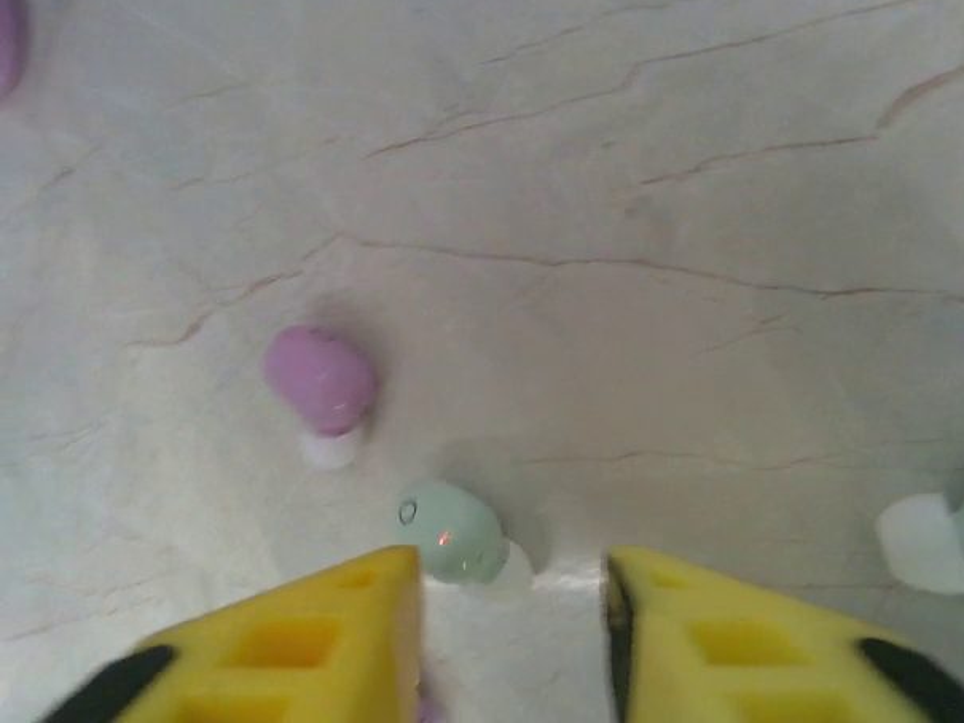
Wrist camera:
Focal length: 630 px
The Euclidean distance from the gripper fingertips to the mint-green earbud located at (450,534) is 0.017 metres.
